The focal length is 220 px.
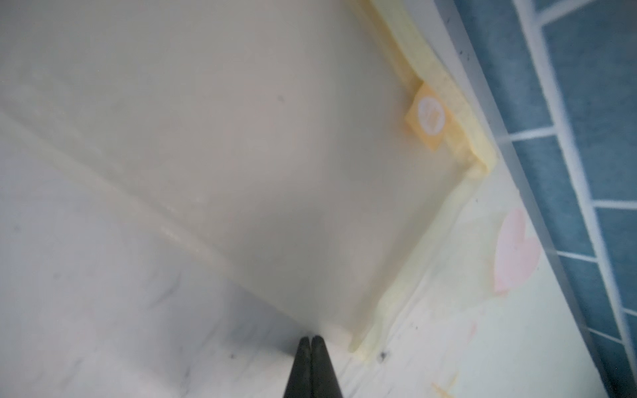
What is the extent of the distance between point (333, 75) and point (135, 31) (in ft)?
0.205

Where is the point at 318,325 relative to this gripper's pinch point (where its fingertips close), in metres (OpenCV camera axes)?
(0.003, -0.003, 0.005)

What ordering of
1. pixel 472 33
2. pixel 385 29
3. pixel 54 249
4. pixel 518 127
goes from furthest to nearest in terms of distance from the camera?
pixel 518 127
pixel 472 33
pixel 385 29
pixel 54 249

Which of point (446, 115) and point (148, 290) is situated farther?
point (446, 115)

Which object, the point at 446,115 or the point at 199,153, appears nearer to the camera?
the point at 199,153

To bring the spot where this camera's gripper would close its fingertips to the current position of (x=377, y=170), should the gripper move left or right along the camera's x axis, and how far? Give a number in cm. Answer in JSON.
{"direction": "right", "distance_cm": 2.9}

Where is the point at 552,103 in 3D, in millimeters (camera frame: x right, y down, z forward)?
(145, -62, 134)

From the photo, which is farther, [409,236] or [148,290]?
[409,236]

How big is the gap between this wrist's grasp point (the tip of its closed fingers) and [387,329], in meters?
0.045

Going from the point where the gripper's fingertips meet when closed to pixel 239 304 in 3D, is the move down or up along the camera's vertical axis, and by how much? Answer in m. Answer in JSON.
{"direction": "up", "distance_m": 0.018}

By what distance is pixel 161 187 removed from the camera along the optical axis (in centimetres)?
7.0

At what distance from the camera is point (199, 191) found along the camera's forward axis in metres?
0.075

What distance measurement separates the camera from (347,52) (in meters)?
0.088

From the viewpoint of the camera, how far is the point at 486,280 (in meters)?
0.145

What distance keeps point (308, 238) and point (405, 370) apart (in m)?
0.096

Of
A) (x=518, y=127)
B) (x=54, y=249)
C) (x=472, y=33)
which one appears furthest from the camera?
(x=518, y=127)

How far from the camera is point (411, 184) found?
10.9cm

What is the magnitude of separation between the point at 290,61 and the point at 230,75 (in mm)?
22

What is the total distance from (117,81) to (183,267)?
55mm

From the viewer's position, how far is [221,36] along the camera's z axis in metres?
0.070

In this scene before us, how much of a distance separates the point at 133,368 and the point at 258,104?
0.093m

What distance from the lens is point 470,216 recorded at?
0.130 meters

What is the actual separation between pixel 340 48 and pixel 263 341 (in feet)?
0.371

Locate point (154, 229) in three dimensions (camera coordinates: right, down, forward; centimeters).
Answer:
(-5.0, 0.5, 7.1)

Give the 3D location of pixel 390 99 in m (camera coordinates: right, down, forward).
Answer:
(0.035, -0.047, 0.099)

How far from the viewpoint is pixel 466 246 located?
0.133 metres

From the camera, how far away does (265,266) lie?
0.088 metres
